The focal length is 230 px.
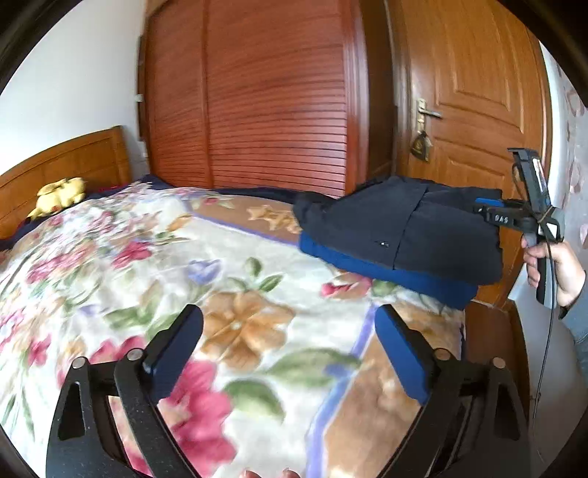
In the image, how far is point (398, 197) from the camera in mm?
303

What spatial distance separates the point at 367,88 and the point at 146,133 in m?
1.380

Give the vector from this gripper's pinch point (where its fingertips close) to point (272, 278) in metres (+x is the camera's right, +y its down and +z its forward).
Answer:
(-0.030, 0.025, 0.292)

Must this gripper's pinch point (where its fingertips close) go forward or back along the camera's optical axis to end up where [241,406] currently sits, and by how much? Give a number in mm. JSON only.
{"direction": "forward", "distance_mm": 83}

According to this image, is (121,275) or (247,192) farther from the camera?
(247,192)

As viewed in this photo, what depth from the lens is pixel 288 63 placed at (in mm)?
553

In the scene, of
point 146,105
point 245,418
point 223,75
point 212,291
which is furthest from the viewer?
point 146,105

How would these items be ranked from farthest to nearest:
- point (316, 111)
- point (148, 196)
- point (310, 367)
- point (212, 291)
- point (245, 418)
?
1. point (148, 196)
2. point (316, 111)
3. point (212, 291)
4. point (310, 367)
5. point (245, 418)

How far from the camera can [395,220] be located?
0.288m

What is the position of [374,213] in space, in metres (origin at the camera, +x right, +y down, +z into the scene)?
(0.124, -0.048, 0.309)

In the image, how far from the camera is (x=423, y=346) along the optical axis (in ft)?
0.234

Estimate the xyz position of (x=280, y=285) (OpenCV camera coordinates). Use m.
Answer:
(-0.013, 0.069, 0.408)

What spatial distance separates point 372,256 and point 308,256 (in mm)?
168

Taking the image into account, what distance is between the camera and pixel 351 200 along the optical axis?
1.121 ft

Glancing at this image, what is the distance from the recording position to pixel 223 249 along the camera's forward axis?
0.514m

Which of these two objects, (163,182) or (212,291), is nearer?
(212,291)

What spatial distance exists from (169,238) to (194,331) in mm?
564

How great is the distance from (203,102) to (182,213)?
0.561 metres

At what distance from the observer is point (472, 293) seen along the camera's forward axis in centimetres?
25.2

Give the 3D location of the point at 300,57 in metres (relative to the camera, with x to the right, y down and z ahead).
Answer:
(0.040, -0.591, 0.523)

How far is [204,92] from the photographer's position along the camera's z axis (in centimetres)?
77.9

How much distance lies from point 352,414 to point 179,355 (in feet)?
0.699

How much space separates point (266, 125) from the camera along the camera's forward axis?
0.708 m

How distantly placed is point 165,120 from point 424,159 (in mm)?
1371

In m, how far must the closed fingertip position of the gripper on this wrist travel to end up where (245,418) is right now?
0.180

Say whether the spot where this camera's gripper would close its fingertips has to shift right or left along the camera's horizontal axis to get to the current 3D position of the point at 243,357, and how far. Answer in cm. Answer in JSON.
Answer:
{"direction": "left", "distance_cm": 5.9}

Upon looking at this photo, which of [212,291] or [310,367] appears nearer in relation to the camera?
[310,367]
